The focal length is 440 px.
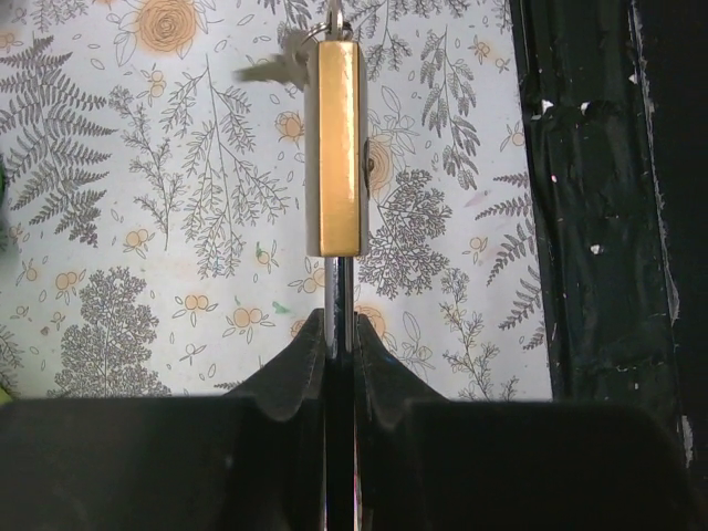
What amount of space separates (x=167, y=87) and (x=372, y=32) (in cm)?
14.6

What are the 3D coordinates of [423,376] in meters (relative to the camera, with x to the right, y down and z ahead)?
(0.050, 0.069, 0.279)

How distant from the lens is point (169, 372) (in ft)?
0.963

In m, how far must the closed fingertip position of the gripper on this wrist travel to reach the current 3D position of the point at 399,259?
0.141

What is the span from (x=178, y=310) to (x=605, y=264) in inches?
11.09

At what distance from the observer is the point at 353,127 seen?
0.290 ft

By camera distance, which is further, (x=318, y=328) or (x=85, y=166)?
(x=85, y=166)

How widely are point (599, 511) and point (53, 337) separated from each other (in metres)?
0.353

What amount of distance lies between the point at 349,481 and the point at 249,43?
291mm

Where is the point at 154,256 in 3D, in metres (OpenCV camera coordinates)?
(-0.131, -0.009, 0.297)

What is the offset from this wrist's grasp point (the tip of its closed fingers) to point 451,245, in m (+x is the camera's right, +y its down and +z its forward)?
(0.070, -0.034, 0.131)

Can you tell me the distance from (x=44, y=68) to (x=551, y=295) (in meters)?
0.385

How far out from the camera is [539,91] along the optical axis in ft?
0.923

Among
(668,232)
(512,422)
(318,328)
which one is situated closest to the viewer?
(512,422)

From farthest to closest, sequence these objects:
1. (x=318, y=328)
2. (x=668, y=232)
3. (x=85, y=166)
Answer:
(x=85, y=166) → (x=668, y=232) → (x=318, y=328)

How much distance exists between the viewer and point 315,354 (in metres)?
0.103

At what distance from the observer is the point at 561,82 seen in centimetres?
28.1

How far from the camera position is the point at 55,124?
306 mm

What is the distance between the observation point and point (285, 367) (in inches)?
3.70

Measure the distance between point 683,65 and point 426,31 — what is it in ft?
0.536

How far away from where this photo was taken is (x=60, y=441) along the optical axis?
0.104 feet

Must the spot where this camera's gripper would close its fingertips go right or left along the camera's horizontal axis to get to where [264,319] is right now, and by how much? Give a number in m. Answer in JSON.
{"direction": "left", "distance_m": 0.052}

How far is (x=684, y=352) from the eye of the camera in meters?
0.267

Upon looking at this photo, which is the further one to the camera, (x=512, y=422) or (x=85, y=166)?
(x=85, y=166)

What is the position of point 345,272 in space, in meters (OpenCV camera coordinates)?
(0.000, 0.001, 0.096)

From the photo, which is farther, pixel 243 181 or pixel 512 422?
pixel 243 181

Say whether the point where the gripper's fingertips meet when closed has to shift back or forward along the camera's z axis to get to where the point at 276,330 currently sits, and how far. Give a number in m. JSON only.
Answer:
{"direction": "forward", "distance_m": 0.139}
